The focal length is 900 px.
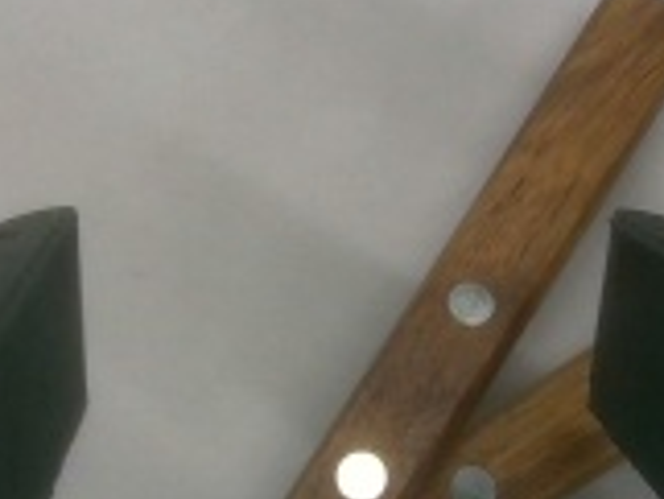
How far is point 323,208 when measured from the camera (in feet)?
0.468

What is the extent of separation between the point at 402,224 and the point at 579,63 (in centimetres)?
3.5

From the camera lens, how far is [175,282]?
14.0 centimetres

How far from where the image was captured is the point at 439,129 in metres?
0.146

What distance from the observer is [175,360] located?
0.448 ft

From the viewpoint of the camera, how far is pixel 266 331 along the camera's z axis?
137 mm

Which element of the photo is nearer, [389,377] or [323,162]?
[389,377]

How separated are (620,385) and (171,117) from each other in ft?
0.282

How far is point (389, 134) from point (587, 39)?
0.033 meters

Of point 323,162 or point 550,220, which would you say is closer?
point 550,220

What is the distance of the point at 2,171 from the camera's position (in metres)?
0.147

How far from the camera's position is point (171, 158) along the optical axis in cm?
14.6

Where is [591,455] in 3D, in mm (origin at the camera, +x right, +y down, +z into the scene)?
(33, 26, 120)

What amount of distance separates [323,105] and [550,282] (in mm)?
47

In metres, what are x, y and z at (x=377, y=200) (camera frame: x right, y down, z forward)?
(0.007, -0.008, 0.143)

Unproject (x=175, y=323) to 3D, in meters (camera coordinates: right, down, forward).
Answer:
(-0.024, 0.011, 0.138)

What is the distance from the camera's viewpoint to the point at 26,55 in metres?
0.154

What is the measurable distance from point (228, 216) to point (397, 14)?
45 millimetres

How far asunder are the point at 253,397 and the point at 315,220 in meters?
0.029

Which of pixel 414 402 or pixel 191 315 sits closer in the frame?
pixel 414 402

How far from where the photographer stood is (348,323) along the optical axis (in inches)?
5.40
